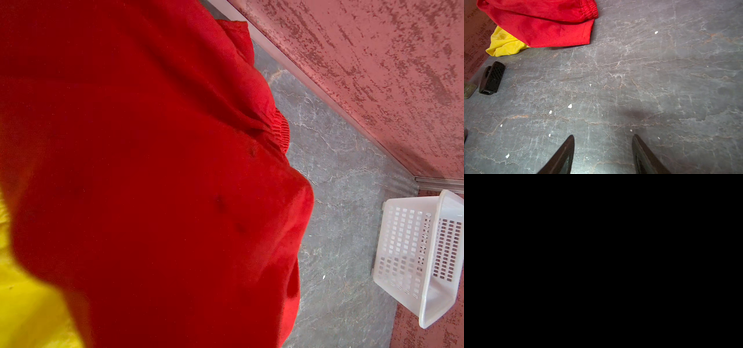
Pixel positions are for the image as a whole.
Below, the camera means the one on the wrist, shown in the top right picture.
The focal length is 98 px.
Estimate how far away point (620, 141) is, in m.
0.152
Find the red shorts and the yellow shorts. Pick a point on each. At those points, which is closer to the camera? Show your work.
Red shorts: pixel (543, 25), depth ≈ 27.6 cm
Yellow shorts: pixel (504, 43), depth ≈ 37.0 cm
Depths: 27.6 < 37.0
Answer: red shorts
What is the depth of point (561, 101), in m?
0.216
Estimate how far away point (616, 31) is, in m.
0.258
